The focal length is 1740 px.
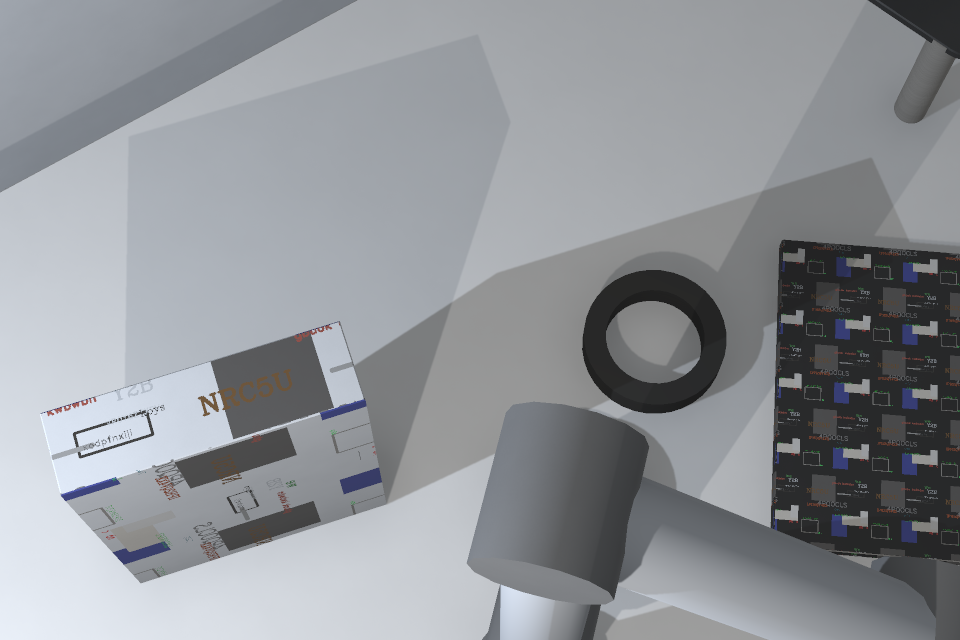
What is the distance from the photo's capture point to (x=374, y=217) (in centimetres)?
140.1

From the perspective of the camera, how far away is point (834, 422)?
1.329 metres

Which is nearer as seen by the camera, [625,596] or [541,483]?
[541,483]

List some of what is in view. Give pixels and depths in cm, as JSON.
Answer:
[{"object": "box", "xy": [220, 454], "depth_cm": 107.6}]

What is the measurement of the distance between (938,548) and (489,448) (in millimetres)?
343

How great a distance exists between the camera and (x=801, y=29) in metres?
1.460

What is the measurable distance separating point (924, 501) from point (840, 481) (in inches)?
2.51

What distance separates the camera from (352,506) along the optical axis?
1.293 metres

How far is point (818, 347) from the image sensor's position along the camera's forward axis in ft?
4.426

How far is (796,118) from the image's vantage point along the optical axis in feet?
4.696

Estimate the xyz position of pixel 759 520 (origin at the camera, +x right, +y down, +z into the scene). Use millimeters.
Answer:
(211, 151, 1317)

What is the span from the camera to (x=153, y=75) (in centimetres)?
153.0

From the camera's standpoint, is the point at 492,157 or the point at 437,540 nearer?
the point at 437,540

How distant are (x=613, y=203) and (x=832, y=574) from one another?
1.999 ft

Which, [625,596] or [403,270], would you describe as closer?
[625,596]

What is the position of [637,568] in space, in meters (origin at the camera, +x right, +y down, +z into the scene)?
(0.070, 0.111, 0.779)

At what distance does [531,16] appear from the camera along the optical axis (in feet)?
4.801

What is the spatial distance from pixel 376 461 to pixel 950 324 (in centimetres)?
47.2
